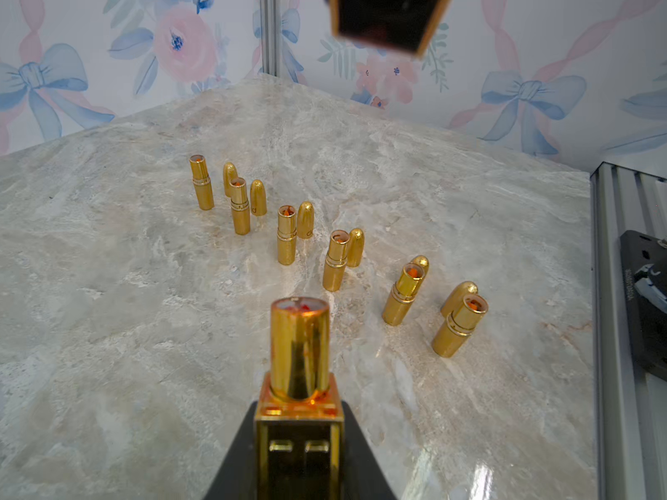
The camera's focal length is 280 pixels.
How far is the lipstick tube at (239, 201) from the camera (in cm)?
29.4
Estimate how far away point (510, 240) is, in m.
0.335
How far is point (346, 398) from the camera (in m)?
0.207
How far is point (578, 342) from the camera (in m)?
0.249
